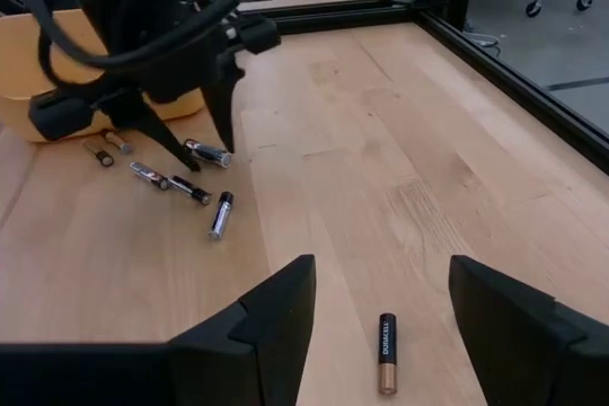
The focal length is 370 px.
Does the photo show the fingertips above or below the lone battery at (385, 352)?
above
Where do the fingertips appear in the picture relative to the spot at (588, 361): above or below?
above
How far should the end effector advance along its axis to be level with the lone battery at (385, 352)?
6.7 centimetres
